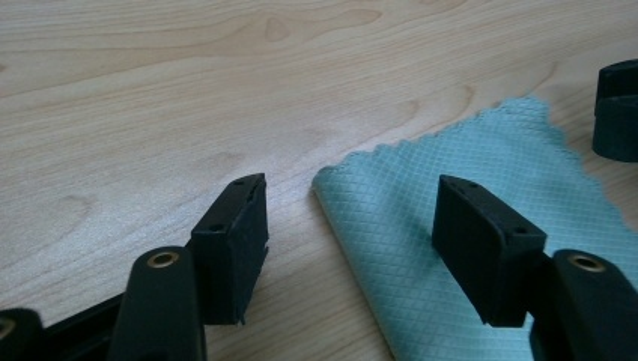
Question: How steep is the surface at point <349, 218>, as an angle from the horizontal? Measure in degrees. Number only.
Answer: 30

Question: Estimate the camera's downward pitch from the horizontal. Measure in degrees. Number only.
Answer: 63

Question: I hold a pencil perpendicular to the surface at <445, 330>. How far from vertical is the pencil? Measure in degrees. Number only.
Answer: 7

